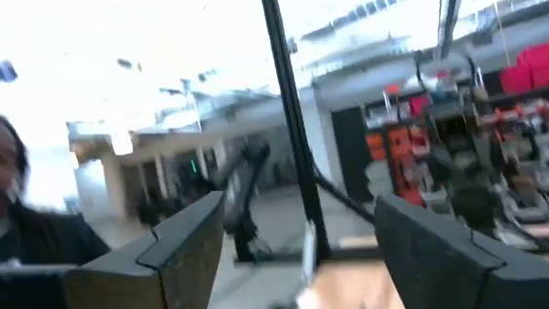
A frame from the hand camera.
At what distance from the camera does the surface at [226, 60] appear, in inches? approximately 157.8 in
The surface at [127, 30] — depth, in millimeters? approximately 3372 mm
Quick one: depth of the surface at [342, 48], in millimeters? approximately 3782 mm
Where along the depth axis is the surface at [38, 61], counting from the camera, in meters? approximately 3.303 m
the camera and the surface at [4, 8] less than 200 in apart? yes
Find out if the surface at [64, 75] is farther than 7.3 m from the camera no
